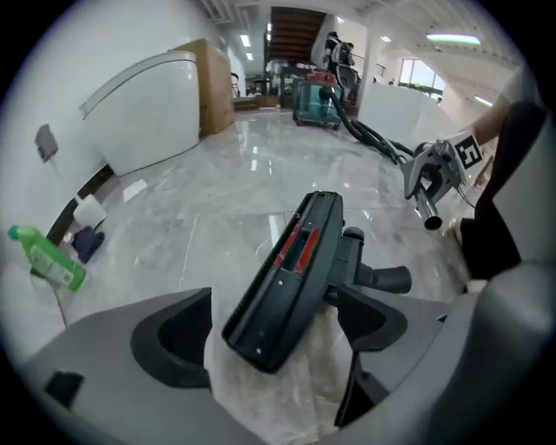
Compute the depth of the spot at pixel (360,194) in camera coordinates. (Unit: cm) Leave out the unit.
29.5
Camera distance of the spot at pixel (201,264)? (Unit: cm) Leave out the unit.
18.2
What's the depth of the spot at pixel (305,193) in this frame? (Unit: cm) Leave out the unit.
29.0
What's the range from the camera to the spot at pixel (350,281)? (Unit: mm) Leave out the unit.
115
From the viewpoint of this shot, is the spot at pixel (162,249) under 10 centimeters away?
No
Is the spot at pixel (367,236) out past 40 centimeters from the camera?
No
